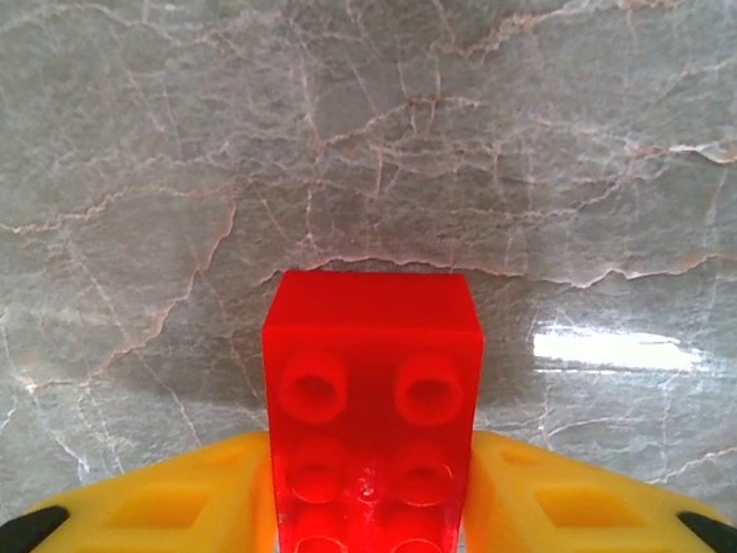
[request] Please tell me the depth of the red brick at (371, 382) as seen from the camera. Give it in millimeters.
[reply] 76 millimeters
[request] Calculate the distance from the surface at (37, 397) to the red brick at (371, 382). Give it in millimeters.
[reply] 74 millimeters
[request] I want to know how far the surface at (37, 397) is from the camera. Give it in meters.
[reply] 0.104 meters
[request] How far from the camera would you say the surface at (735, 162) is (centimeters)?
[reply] 8.0 centimeters
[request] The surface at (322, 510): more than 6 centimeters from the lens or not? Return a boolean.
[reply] true
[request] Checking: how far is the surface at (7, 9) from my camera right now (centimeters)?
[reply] 7.3 centimeters
